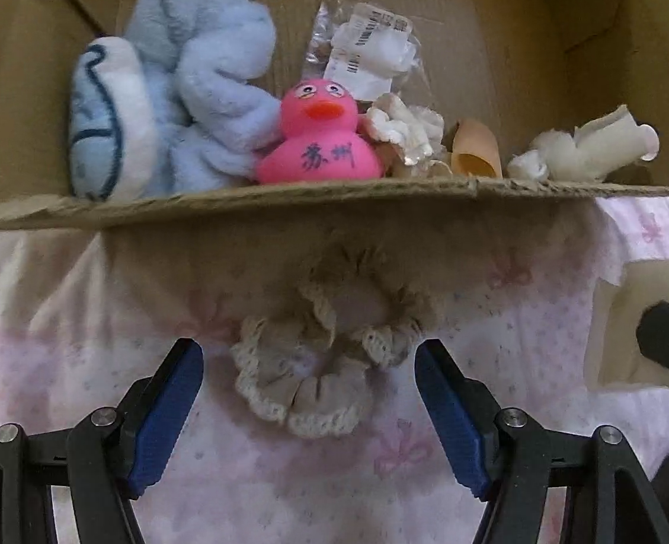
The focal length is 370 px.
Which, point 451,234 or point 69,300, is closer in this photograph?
point 69,300

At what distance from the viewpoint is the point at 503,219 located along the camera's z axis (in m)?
0.160

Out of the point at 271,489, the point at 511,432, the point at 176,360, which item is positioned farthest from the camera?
the point at 271,489

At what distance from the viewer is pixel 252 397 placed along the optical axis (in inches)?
4.32

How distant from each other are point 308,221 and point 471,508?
0.139 m

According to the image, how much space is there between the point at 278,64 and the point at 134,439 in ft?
0.509

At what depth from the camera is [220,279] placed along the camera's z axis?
13.5cm

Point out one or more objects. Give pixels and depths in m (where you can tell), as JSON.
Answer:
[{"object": "cardboard box", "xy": [313, 199]}, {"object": "pink duck", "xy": [319, 139], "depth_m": 0.110}, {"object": "beige lace-edged scrunchie", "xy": [331, 365]}, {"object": "packet", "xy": [367, 44], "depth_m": 0.139}, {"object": "blue plush", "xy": [207, 80], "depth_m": 0.103}, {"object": "beige tube", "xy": [476, 151], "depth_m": 0.131}]

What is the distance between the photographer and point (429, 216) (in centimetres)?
15.5

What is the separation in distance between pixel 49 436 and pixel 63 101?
0.114m

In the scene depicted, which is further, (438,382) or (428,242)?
(428,242)

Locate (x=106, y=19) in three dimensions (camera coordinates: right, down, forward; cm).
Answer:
(-10.9, -12.0, 11.9)

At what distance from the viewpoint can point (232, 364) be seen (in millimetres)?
128

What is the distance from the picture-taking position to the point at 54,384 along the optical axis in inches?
4.31

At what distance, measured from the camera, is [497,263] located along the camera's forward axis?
154mm

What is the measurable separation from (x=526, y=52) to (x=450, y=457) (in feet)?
0.701

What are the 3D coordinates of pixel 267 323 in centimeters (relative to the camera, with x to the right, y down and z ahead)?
(-2.3, 1.8, 12.3)

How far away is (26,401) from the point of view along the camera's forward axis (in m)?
0.104
